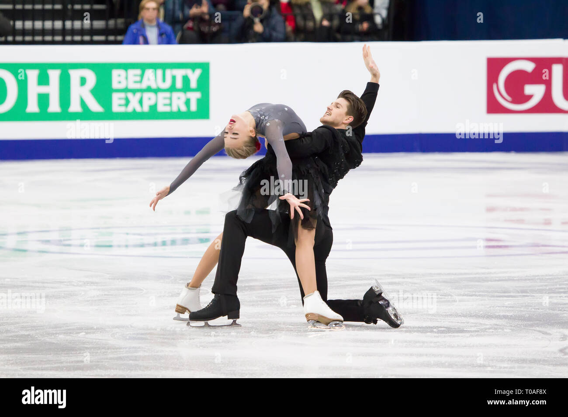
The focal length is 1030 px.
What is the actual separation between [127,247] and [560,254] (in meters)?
2.93

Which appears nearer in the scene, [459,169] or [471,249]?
[471,249]

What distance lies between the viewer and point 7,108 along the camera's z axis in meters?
12.7

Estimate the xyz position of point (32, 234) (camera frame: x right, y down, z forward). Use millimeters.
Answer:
(-1862, 195, 7598)

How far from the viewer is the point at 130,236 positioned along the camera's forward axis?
7.52 m

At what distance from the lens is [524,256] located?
6754 mm

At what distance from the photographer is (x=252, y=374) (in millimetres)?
3938

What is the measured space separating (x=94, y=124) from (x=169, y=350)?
29.3ft

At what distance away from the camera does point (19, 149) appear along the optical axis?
12906 mm

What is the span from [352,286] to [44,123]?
7985mm

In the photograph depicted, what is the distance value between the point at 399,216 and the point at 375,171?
3.48 meters

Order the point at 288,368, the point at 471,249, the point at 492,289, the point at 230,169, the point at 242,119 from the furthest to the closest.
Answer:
the point at 230,169, the point at 471,249, the point at 492,289, the point at 242,119, the point at 288,368

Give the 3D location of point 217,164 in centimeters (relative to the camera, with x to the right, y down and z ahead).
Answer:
(-84, -56, 1293)

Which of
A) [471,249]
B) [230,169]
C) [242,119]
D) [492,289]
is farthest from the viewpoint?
[230,169]

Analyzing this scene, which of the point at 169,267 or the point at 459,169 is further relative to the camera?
the point at 459,169

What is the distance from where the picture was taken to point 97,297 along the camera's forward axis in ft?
18.1

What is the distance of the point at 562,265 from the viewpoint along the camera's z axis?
6438mm

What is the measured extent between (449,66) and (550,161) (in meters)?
1.91

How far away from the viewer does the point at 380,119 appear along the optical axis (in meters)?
13.7

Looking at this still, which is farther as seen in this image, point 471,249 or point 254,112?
point 471,249

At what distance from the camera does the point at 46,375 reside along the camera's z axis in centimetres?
394

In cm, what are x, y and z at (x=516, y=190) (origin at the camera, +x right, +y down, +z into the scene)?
(231, -18, 1023)

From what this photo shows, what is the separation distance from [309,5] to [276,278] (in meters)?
8.70
